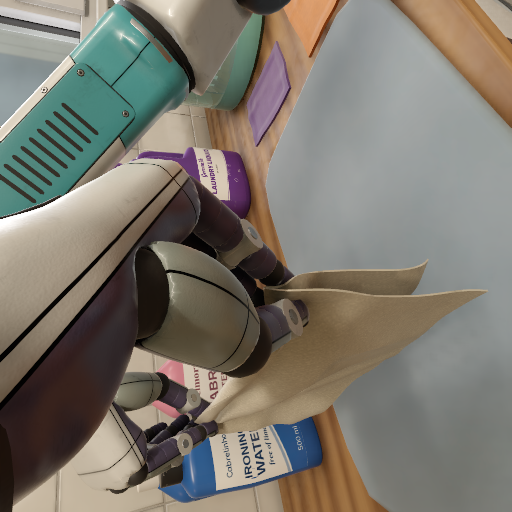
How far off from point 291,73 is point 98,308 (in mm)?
594

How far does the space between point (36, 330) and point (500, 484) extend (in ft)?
1.098

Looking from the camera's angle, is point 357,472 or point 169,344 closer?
point 169,344

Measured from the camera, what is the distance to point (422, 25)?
0.335m

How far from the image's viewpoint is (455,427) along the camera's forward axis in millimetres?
294

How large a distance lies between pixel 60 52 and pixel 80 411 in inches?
168.91

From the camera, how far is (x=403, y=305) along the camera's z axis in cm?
21.2

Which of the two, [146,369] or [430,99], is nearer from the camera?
[430,99]

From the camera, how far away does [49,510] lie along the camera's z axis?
529mm

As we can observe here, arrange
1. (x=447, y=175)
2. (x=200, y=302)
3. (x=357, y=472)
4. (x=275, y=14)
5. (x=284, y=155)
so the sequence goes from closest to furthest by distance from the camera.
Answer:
(x=200, y=302) → (x=447, y=175) → (x=357, y=472) → (x=284, y=155) → (x=275, y=14)

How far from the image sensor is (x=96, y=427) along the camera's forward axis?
67mm

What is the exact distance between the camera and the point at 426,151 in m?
0.316

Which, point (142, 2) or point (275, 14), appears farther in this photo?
point (275, 14)

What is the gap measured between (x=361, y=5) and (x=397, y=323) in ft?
1.174

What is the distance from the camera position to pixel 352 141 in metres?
0.410

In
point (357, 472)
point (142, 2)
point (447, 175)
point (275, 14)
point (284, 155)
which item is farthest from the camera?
point (275, 14)

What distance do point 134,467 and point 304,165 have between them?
41.1cm

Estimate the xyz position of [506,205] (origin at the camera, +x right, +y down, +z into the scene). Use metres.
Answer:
(0.178, -0.036, 0.254)

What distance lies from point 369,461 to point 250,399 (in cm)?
21.2

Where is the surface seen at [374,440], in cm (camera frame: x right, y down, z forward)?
(12.8, 19.9, 38.4)

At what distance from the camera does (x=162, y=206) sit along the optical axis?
0.100 metres

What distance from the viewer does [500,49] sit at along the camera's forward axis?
272mm

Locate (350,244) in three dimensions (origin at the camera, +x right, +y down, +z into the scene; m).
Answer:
(0.110, -0.013, 0.416)
